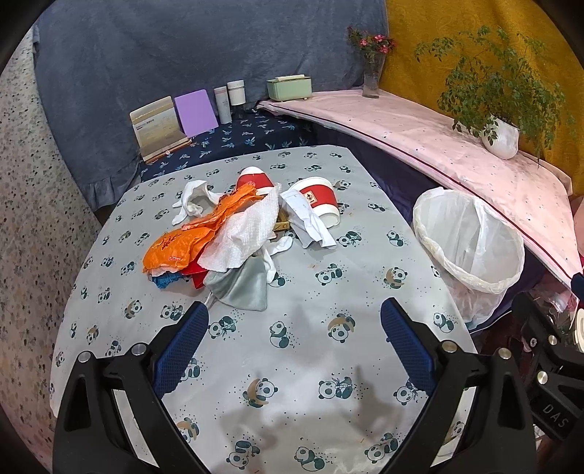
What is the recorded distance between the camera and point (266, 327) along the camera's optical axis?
24.5cm

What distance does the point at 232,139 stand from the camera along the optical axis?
77.6 centimetres

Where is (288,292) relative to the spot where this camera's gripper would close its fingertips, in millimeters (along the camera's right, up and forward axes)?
(-5, -36, 147)

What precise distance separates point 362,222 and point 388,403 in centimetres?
26.6

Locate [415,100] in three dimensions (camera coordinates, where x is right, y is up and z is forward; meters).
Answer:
(0.682, 0.758, 0.944)

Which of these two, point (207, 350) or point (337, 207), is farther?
point (337, 207)

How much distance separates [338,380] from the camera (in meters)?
0.194

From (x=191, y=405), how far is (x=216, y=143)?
2.678 ft

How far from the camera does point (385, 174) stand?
0.743 metres

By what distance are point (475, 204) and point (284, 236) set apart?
407mm

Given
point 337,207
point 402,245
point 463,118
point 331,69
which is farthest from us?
point 331,69

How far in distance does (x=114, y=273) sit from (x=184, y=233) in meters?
0.200

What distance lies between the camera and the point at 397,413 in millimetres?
156

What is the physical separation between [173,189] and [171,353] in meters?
0.525

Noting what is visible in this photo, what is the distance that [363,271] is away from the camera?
0.942ft

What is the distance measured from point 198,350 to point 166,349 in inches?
7.51

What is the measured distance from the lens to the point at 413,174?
24.15 inches

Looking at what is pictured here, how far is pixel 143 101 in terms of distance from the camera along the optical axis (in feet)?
2.244

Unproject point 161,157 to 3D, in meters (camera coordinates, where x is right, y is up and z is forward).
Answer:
(-0.523, 0.316, 0.745)

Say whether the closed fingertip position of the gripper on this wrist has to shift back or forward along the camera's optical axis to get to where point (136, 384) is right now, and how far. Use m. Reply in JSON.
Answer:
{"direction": "back", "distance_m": 0.084}

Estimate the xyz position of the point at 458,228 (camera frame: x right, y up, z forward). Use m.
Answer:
(0.382, 0.020, 0.414)

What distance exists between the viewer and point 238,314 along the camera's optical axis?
258mm

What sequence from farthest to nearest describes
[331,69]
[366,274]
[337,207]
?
[331,69]
[337,207]
[366,274]

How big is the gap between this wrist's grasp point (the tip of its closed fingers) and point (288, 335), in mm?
131

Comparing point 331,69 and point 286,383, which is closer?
point 286,383

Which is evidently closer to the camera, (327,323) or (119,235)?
(327,323)

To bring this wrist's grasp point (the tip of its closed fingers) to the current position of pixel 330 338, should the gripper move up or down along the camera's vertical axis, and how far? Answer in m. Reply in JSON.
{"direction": "down", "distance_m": 0.078}
